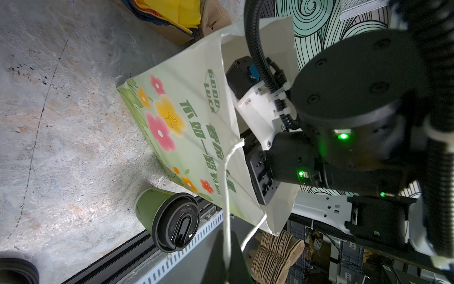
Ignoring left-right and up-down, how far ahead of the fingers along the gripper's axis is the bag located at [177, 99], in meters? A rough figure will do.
roughly 0.10 m

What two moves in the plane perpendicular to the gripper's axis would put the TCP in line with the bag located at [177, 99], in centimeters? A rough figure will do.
5 cm to the left; 5 cm up

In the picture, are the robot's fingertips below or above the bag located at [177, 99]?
below

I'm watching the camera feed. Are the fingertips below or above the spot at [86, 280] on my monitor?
above

